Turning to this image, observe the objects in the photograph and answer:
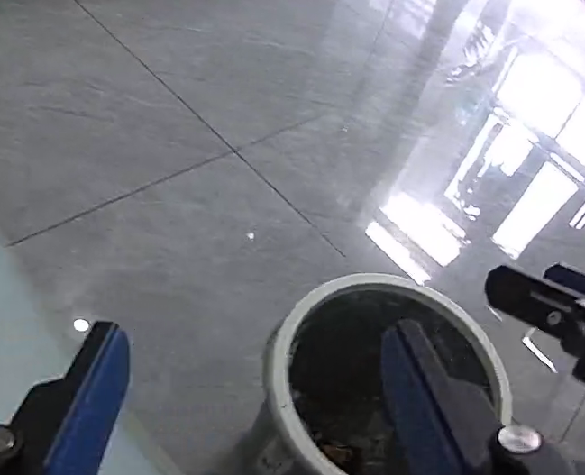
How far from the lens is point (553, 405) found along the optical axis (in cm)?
88.5

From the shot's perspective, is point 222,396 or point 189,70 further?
point 189,70

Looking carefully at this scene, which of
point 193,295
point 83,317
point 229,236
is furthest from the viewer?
point 229,236

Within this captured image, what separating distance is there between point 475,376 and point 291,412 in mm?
228

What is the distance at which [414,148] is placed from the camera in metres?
1.259

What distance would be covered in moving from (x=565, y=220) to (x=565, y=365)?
17.72 inches

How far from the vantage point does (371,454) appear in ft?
2.157

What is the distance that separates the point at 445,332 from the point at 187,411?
0.352 meters

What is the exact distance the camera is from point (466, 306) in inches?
38.59

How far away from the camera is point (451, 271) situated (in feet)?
3.367

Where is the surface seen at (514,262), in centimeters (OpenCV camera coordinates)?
(46.6, 5.9, 110.0)

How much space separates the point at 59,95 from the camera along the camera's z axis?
1030 mm

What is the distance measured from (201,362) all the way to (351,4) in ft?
4.530

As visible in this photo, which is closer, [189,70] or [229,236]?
[229,236]

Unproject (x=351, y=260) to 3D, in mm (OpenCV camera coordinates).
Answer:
(103, 42, 971)

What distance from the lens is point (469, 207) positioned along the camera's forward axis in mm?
1175

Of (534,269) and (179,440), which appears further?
(534,269)

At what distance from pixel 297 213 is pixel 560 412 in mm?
609

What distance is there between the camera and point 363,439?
0.671 metres

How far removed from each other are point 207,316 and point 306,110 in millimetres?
606

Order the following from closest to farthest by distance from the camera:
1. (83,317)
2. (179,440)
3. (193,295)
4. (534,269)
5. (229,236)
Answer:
(179,440), (83,317), (193,295), (229,236), (534,269)

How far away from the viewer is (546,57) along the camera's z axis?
1.983m

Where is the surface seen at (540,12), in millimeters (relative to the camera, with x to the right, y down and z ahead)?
(1265, -1096, 2418)
